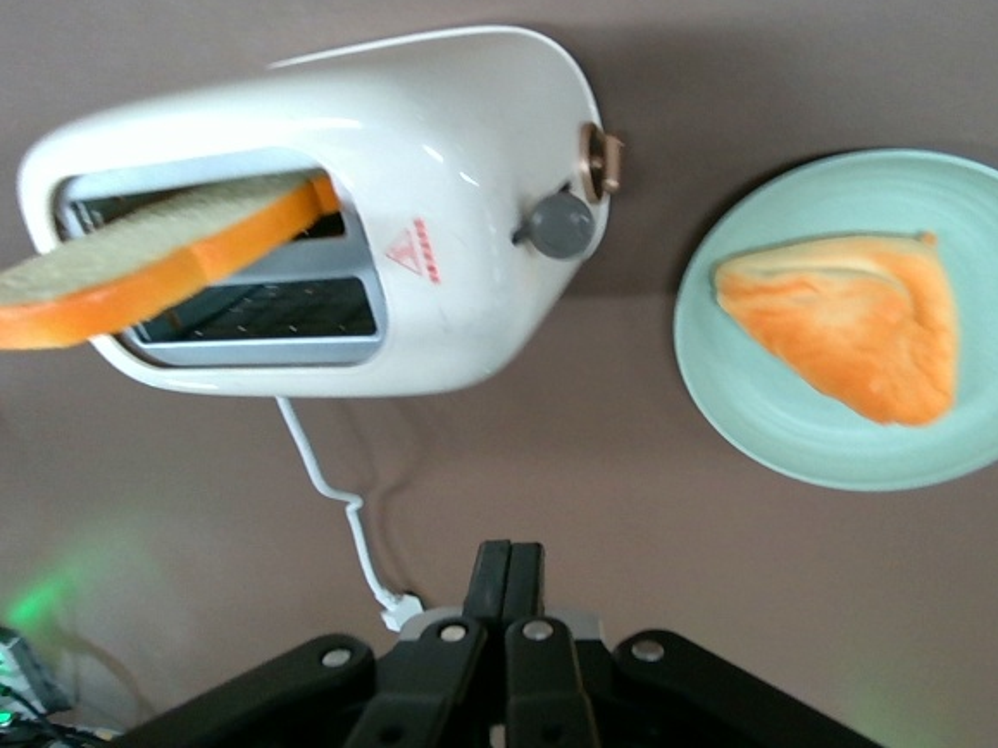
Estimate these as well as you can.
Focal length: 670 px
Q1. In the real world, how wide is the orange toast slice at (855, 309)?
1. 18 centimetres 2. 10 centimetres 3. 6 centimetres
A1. 2.

